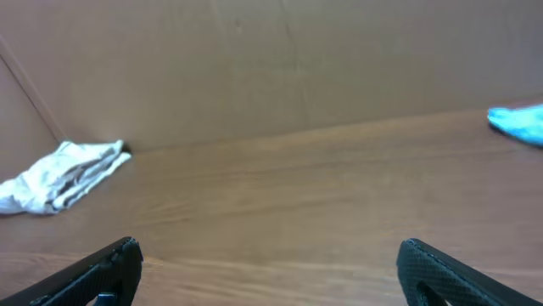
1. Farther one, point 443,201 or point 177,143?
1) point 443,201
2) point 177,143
2
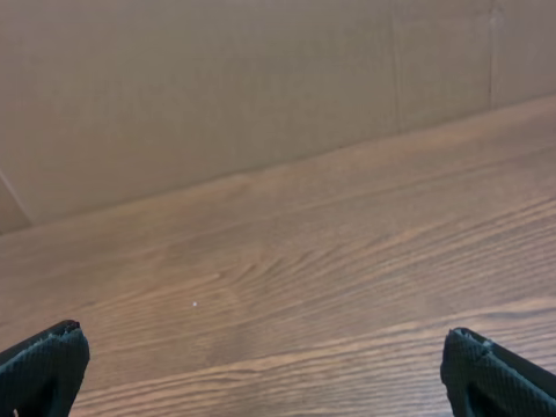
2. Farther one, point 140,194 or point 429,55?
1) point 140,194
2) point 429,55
1
